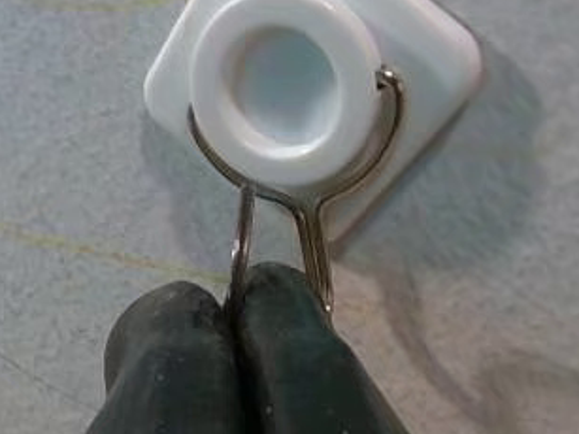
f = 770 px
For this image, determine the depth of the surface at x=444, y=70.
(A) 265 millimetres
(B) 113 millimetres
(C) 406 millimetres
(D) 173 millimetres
B
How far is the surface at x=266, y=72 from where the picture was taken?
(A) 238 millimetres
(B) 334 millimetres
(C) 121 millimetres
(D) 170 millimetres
C
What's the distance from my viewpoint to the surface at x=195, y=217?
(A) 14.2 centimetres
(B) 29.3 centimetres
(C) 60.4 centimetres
A
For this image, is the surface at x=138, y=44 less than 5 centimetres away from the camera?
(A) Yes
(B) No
B
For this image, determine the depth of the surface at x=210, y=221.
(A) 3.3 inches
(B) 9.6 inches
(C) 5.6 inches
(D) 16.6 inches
C
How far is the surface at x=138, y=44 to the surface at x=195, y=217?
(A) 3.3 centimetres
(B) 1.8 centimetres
A
